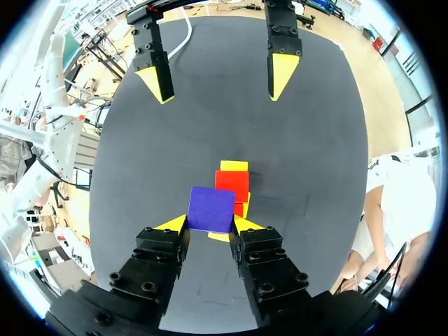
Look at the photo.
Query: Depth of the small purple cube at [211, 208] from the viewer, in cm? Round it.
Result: 9cm
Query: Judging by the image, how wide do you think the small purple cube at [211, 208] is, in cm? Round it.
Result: 3cm
